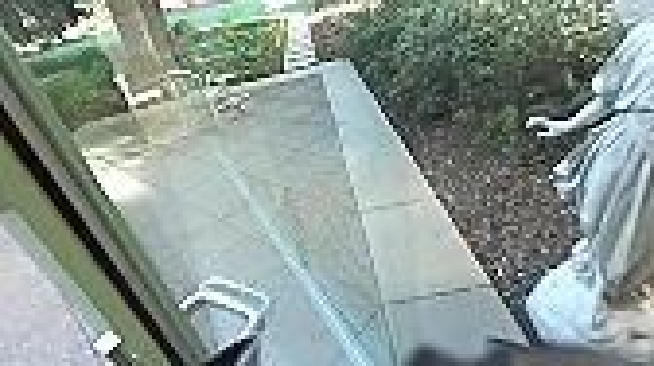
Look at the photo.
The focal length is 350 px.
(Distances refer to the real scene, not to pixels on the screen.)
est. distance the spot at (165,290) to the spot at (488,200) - 170 cm
